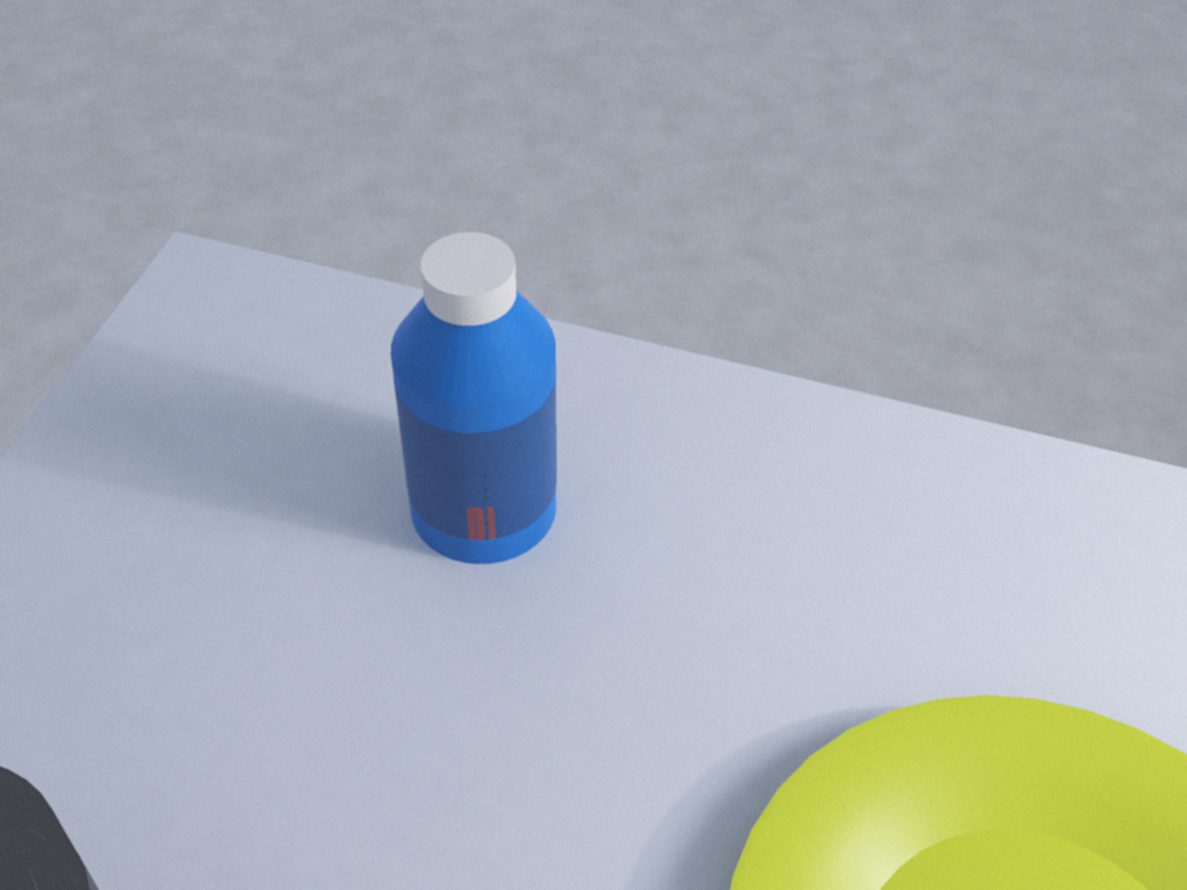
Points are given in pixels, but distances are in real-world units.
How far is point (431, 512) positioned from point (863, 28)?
83.57 inches

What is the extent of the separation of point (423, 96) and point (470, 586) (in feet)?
6.19

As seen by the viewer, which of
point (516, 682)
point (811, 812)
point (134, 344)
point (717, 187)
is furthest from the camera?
point (717, 187)

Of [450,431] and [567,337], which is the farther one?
[567,337]

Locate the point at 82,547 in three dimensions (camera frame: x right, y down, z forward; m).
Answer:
(-0.190, 0.038, 0.539)

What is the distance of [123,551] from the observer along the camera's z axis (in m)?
0.54

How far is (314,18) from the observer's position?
2.44 metres

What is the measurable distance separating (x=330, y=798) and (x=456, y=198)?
1738 millimetres

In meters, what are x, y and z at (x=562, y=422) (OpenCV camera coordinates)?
(-0.013, -0.009, 0.583)

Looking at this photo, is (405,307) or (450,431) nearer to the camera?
(450,431)

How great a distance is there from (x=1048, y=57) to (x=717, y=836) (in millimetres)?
2199

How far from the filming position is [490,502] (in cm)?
51.0

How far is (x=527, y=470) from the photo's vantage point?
50.6 cm

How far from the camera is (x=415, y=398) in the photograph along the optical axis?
1.566 ft

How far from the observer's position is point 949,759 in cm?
47.3

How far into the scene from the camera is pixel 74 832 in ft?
1.52

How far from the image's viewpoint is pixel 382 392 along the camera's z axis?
1.944 ft
